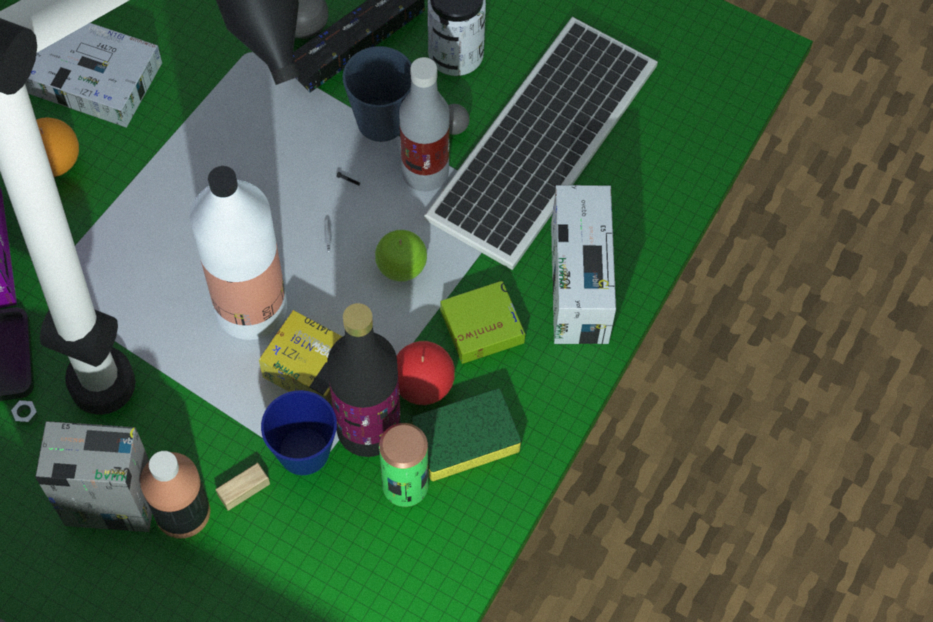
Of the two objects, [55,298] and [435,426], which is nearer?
[55,298]

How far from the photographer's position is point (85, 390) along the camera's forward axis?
200.0cm

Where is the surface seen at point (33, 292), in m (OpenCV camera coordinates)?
(-0.528, -0.023, 2.093)

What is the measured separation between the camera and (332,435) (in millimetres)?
1930

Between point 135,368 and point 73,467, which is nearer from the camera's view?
point 73,467

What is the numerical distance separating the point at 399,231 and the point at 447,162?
0.124 m

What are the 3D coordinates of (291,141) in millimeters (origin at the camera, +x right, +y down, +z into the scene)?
(-224, -216, 2191)

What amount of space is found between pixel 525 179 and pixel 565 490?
814 mm

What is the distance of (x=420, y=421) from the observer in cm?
198.9

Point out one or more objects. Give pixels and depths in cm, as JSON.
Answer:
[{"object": "block", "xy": [243, 486], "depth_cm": 196.3}, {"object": "bottle", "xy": [175, 494], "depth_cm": 185.6}]

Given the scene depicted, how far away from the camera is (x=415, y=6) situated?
7.402 ft

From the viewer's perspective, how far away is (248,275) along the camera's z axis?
6.304 ft

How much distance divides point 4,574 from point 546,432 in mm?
640

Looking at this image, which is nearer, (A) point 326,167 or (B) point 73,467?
(B) point 73,467

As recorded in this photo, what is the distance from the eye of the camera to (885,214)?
3053 millimetres

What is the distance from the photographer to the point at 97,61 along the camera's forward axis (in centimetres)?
219.1

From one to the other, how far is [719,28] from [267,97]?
605 mm

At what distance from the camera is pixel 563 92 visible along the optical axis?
2.209 m
